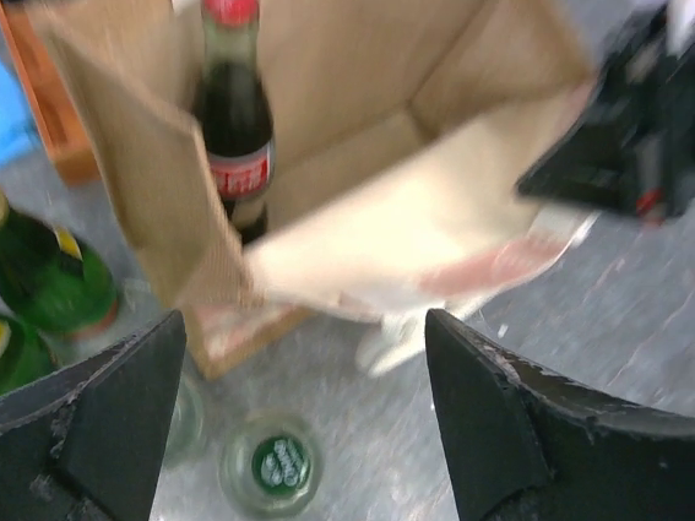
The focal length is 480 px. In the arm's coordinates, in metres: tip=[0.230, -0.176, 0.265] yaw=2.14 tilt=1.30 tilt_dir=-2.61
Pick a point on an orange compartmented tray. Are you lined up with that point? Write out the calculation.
Orange compartmented tray: pixel (59, 124)
Where the gripper would land, going straight down: (268, 412)
Gap right in the picture ≈ -0.206 m
Gap up in the picture ≈ 0.260 m
Picture right, in the arm's axes = (cos(yaw), sin(yaw)) = (cos(2.14), sin(2.14)) = (-0.539, 0.842)
Picture up, in the arm's axes = (-sin(yaw), cos(yaw)) = (-0.842, -0.539)
Move = gap right * picture right + gap up * picture up = -0.206 * (-0.539, 0.842) + 0.260 * (-0.842, -0.539) = (-0.108, -0.314) m
New position = tip + move = (0.230, -0.176) + (-0.108, -0.314) = (0.122, -0.490) m
Length of the move = sqrt((-0.108)^2 + (-0.314)^2) = 0.332 m
Lined up (within 0.02 m)? 0.332 >= 0.02, so no
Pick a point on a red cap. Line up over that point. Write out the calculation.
Red cap: pixel (231, 0)
Where the gripper would land, going straight down: (268, 412)
Gap right in the picture ≈ -0.032 m
Gap up in the picture ≈ 0.158 m
Picture right, in the arm's axes = (cos(yaw), sin(yaw)) = (cos(2.14), sin(2.14)) = (-0.539, 0.842)
Picture up, in the arm's axes = (-sin(yaw), cos(yaw)) = (-0.842, -0.539)
Move = gap right * picture right + gap up * picture up = -0.032 * (-0.539, 0.842) + 0.158 * (-0.842, -0.539) = (-0.116, -0.112) m
New position = tip + move = (0.230, -0.176) + (-0.116, -0.112) = (0.114, -0.288) m
Length of the move = sqrt((-0.116)^2 + (-0.112)^2) = 0.161 m
Lined up before moving (within 0.02 m)? 0.161 >= 0.02, so no
